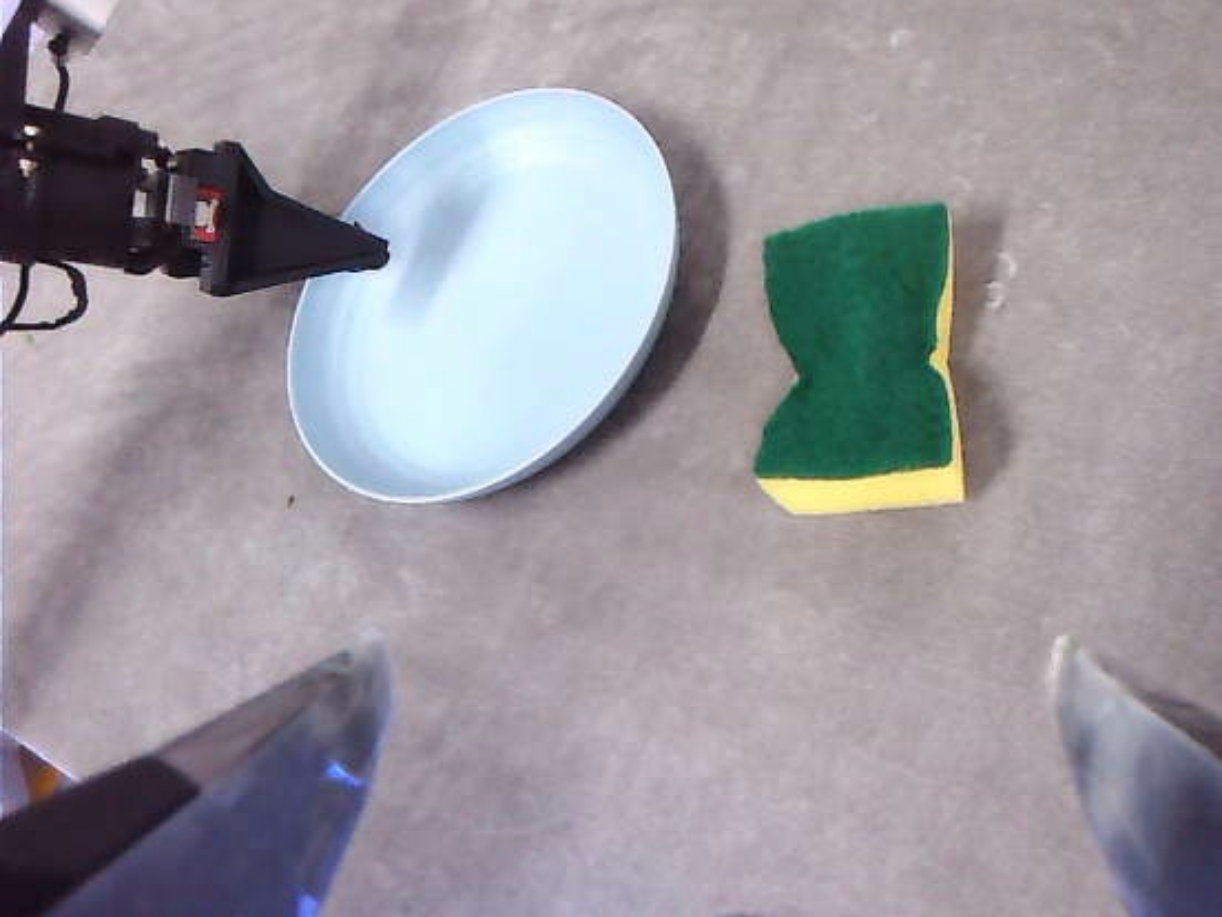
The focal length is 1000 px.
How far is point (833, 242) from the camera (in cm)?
34.5
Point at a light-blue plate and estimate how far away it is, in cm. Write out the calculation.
Location: (454, 366)
Edges: (378, 496), (600, 97)
Size in the image = sqrt((600 - 378)^2 + (496 - 97)^2) = 457 px
True size: about 19.6 cm
Distance = focal length * true size / size in the image = 1000 * 19.6 / 457 = 42.9 cm
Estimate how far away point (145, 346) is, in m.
0.556
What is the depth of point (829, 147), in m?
0.407
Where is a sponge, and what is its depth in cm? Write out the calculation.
Location: (864, 433)
Edges: (847, 215), (861, 509)
Size in the image = sqrt((861 - 847)^2 + (509 - 215)^2) = 294 px
True size: about 10.2 cm
Distance = focal length * true size / size in the image = 1000 * 10.2 / 294 = 34.7 cm
